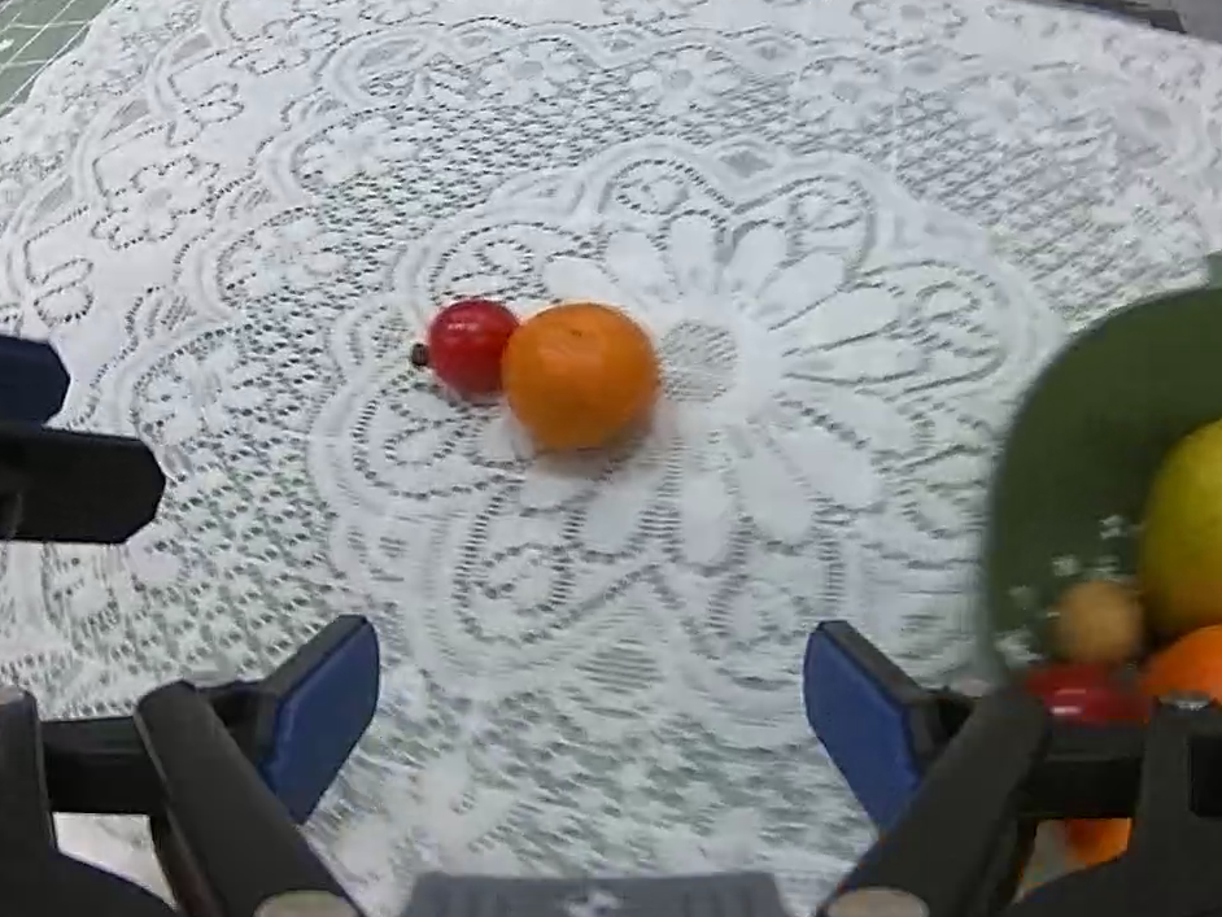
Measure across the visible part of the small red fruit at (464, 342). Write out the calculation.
Physical span ≈ 3.0 cm
Opposite edges: (452, 387), (476, 299)
Apparent span = √((476 - 452)² + (387 - 299)²) = 91 px
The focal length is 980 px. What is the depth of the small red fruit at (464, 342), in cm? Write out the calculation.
Depth = focal length × physical span / apparent span = 980 × 3.0 / 91 = 32.3 cm
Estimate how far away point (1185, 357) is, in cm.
22.9
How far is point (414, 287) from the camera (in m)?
0.366
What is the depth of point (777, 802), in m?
0.234
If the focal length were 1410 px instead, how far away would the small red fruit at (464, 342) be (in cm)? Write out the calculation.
Depth = focal length × physical span / apparent span = 1410 × 3.0 / 91 = 46.5 cm
